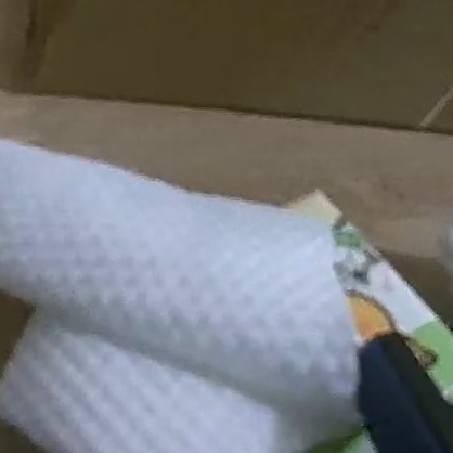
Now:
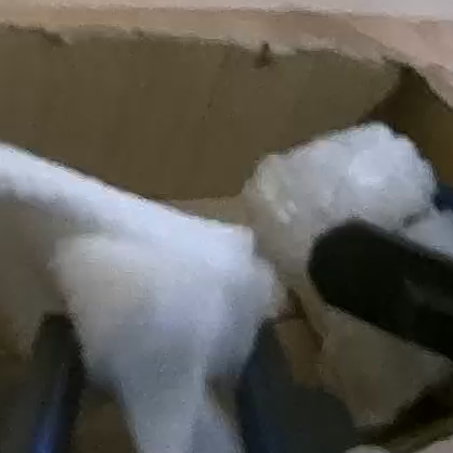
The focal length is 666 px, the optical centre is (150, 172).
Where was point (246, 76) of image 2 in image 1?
out of view
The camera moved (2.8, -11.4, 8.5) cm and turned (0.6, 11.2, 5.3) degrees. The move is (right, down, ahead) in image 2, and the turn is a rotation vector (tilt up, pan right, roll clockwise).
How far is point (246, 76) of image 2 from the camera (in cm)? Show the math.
In image 1: out of view, so can't triangulate
Estimated depth ≈ 21.4 cm
